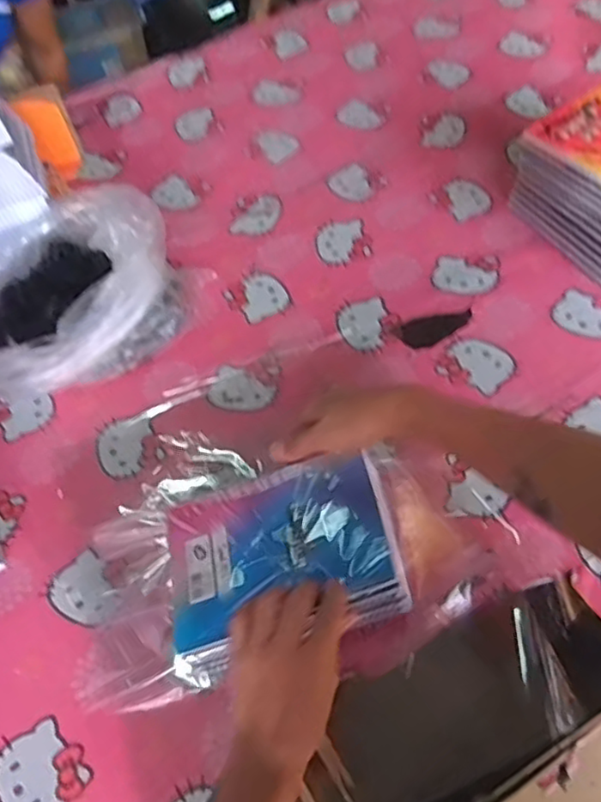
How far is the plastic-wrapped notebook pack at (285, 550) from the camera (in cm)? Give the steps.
Endpoints: (171, 619), (399, 541)
Physical size ≈ 21.4 cm
Apparent size = √((399 − 171)² + (619 − 541)²) = 241 px
Focal length ≈ 650 px
Distance from the camera = focal length × physical size ÷ apparent size = 650 × 21.4 ÷ 241 = 57.7 cm
